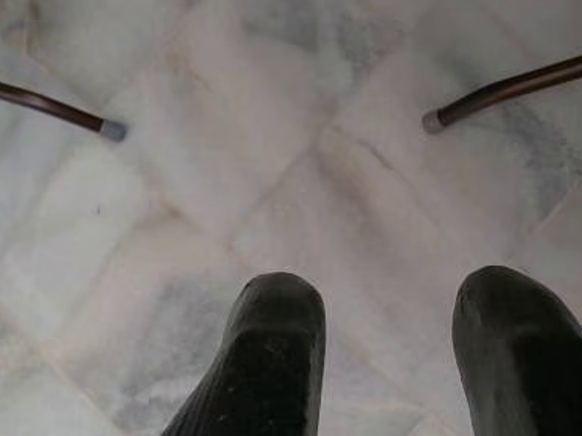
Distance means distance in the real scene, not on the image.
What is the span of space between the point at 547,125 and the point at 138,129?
20.86 inches

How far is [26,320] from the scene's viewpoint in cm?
84.4

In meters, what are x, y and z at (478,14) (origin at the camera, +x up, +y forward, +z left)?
(0.261, 0.812, -0.242)

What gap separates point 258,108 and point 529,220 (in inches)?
14.73

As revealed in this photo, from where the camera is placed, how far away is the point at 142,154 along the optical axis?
0.871 m

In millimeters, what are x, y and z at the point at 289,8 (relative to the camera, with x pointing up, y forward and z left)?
(283, 884, 0)

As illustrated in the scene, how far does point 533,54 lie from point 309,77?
0.284 m

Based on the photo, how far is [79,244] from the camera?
85.5 centimetres

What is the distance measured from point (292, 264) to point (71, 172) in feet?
1.140

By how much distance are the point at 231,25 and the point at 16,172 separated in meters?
0.362

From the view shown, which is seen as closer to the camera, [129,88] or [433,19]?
[433,19]

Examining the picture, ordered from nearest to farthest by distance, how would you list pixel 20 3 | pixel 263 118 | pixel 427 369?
pixel 427 369, pixel 263 118, pixel 20 3

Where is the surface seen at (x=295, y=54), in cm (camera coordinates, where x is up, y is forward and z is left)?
(21.6, 85.8, -0.8)

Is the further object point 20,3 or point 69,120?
point 20,3

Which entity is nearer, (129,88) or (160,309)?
(160,309)

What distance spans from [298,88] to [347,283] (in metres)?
0.273

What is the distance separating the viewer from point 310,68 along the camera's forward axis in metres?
0.845

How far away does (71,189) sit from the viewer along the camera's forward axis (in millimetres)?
885

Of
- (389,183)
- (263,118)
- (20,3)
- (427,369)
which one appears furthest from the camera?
(20,3)

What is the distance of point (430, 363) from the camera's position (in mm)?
679

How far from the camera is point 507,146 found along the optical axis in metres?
0.733

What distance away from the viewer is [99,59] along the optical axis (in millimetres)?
937

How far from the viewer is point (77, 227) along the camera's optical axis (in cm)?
86.4
